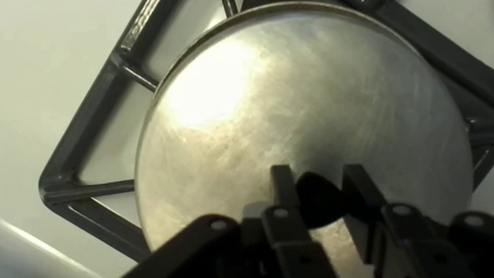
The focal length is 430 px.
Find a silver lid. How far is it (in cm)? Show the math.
Position in the image: (300, 89)
Endpoints: (142, 132), (455, 103)
Size in the image = √((455 − 142)² + (132 − 103)²) = 314 px
True size ≈ 14.0 cm
Distance = focal length × true size ÷ size in the image = 430 × 14.0 ÷ 314 = 19.2 cm
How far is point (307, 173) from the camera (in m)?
0.186
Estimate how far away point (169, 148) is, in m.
0.194
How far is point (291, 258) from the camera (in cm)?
9.8
